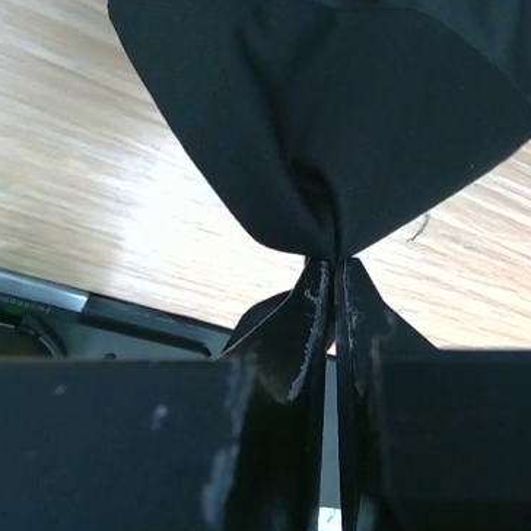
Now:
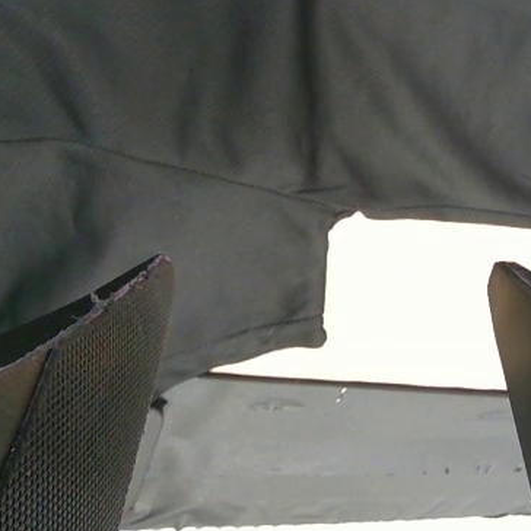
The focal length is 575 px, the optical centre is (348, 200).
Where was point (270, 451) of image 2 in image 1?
hidden
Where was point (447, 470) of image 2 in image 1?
hidden
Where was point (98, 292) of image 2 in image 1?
on the gripper
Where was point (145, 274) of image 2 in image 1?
on the gripper
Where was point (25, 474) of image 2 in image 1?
on the gripper
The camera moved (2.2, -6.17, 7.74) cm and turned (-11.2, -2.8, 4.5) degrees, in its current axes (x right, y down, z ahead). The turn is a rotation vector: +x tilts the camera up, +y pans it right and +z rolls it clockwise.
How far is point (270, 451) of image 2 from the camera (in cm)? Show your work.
Same point in image 1: hidden, so can't triangulate
Depth ~ 28.4 cm
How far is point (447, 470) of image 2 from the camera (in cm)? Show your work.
Same point in image 1: hidden, so can't triangulate
Depth ~ 33.7 cm
